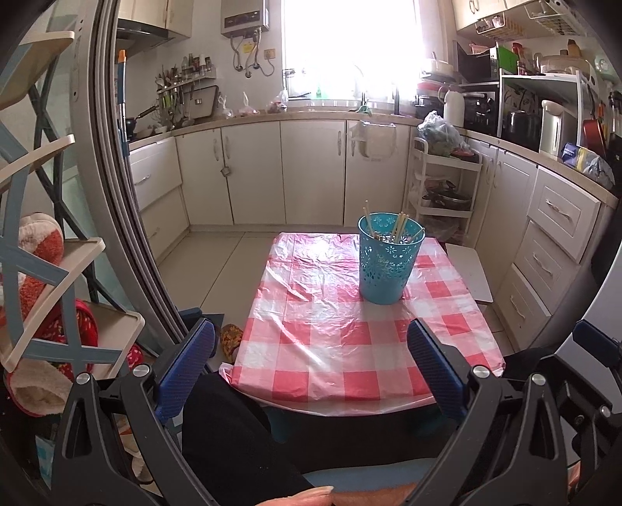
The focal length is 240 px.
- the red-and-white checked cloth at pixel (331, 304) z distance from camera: 494 mm
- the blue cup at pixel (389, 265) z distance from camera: 421 mm
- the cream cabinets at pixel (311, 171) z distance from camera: 1361 mm
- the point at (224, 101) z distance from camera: 1307 mm
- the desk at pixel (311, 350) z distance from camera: 395 mm
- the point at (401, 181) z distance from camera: 1321 mm
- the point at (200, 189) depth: 1464 mm
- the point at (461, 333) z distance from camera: 394 mm
